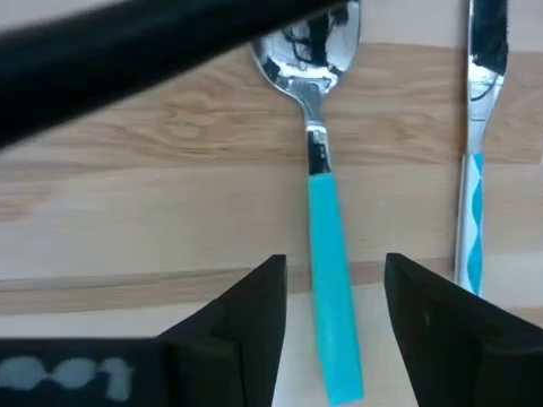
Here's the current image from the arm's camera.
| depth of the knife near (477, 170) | 0.153 metres |
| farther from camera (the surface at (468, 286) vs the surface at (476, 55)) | the surface at (468, 286) |
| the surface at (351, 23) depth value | 0.134 metres |
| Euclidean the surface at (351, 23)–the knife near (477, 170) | 0.083 metres |
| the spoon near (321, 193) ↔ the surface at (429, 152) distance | 0.052 metres |
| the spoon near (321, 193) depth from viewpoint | 0.151 metres |
